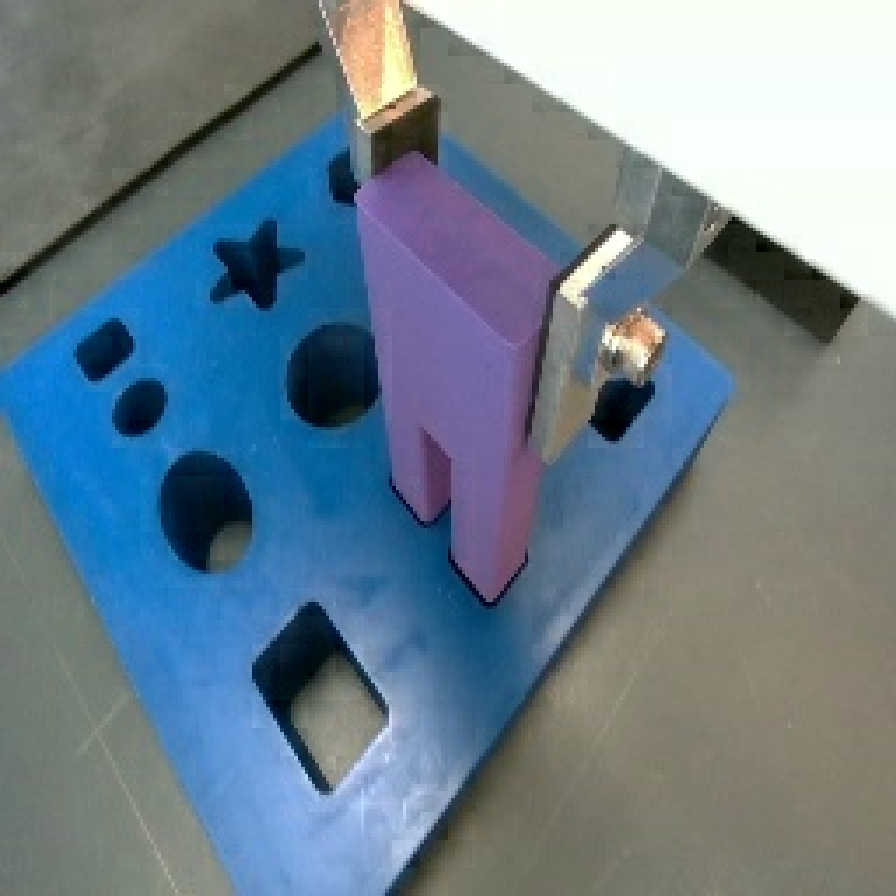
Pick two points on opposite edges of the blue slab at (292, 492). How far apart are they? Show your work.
Real size ≈ 23.7 cm
Edges: (61, 329), (544, 670)
Apparent size = √((544 − 61)² + (670 − 329)²) = 591 px
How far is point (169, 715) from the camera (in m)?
0.181
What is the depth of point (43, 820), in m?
0.214
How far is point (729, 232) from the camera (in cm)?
30.8
